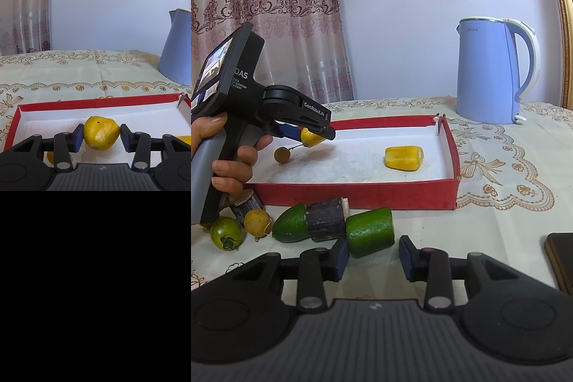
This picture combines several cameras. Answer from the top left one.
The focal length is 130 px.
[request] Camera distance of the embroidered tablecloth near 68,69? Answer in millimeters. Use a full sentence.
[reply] The range from the camera to the embroidered tablecloth near 68,69 is 359 millimeters.
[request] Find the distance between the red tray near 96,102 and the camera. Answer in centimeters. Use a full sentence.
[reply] The red tray near 96,102 is at a depth of 21.4 centimeters.
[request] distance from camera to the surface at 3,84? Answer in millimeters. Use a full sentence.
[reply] In this image, the depth of the surface at 3,84 is roughly 291 millimeters.
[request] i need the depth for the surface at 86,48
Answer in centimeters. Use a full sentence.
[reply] The estimated depth of the surface at 86,48 from the camera is 111.0 centimeters.
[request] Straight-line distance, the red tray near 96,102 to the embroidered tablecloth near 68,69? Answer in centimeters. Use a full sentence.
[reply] Measured in 3D, the distance from the red tray near 96,102 to the embroidered tablecloth near 68,69 is 18.4 centimeters.
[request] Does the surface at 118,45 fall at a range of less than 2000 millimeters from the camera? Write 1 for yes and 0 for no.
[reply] 1
